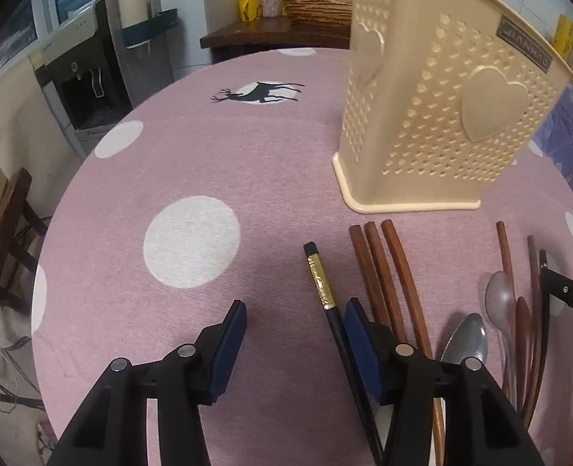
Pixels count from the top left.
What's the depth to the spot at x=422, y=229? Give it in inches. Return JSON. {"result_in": 6.0}
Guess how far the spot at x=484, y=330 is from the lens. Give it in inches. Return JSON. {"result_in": 3.7}
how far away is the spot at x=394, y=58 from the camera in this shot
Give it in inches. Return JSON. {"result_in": 2.8}
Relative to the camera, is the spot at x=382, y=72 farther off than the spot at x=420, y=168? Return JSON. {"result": false}
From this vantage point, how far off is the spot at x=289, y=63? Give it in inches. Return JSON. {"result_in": 12.3}
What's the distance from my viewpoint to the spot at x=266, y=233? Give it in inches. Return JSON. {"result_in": 6.0}
